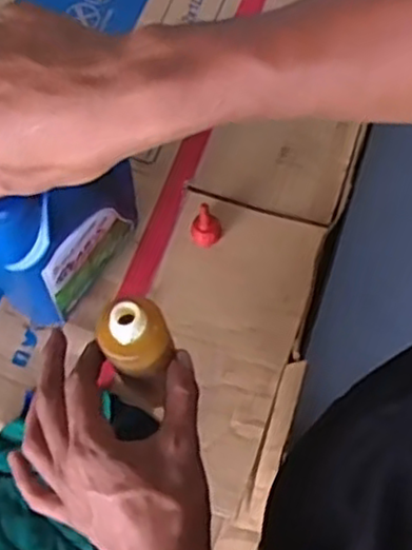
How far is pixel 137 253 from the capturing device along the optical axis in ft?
2.168

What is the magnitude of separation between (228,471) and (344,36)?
351 mm

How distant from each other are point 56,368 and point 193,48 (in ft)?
0.803

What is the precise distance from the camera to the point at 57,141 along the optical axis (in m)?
0.354

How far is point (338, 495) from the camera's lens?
1.453ft

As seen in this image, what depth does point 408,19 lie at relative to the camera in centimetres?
32.8

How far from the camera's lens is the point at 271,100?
0.349 meters

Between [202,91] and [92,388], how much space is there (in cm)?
21.5

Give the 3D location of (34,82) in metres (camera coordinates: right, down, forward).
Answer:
(-0.082, -0.092, 0.346)

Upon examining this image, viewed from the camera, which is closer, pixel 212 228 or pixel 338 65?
pixel 338 65

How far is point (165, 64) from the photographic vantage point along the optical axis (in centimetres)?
34.0

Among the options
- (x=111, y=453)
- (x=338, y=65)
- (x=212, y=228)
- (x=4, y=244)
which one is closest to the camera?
(x=338, y=65)

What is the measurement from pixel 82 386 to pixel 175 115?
20.0 centimetres

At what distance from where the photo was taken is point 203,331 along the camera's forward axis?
63.0cm

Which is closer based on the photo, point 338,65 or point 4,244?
point 338,65

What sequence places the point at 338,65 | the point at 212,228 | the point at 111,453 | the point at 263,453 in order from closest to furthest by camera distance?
the point at 338,65 → the point at 111,453 → the point at 263,453 → the point at 212,228

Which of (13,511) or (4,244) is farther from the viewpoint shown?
(13,511)

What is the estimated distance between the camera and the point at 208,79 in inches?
13.37

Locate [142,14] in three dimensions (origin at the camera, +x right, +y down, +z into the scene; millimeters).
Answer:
(-65, -269, 743)

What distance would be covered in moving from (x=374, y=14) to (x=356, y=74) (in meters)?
0.028

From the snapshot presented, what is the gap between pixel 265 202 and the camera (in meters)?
0.680

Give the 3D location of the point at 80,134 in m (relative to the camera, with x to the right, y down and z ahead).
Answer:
(-0.061, -0.068, 0.352)

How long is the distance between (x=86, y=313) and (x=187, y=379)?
17.2 centimetres
